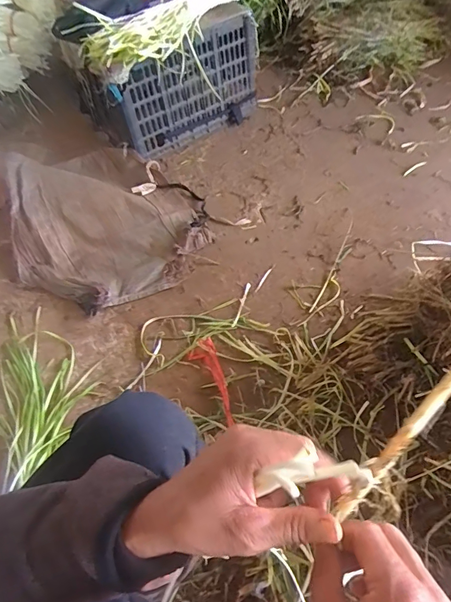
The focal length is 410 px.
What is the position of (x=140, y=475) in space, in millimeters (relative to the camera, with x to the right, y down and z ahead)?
(-61, 126, 291)

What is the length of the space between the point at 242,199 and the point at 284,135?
36.6 cm

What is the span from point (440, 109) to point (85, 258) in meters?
1.296

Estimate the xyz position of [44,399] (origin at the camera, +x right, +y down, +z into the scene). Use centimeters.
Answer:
(-39.2, 21.5, 89.3)

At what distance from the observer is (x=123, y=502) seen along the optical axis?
25.7cm

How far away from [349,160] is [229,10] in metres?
0.616

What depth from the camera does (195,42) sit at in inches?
50.59

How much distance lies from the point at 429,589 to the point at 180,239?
3.284 ft

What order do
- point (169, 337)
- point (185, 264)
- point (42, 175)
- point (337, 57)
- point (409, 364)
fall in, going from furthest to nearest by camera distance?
1. point (337, 57)
2. point (42, 175)
3. point (185, 264)
4. point (169, 337)
5. point (409, 364)

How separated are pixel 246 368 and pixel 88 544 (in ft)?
2.156

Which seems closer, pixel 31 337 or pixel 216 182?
pixel 31 337

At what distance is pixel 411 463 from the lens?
70.9cm

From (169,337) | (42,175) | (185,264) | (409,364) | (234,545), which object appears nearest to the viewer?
(234,545)

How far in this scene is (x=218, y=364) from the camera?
2.969 feet

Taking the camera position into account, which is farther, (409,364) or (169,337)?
(169,337)

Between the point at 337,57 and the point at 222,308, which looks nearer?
the point at 222,308

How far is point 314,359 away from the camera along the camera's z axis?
2.886 feet

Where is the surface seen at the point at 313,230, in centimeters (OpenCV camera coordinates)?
(24.3, -18.9, 114.6)

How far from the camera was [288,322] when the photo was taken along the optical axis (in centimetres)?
96.2

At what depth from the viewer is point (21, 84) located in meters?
1.476

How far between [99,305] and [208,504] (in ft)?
2.804

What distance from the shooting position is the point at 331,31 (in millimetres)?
1711

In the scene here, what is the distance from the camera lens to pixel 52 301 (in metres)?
1.062
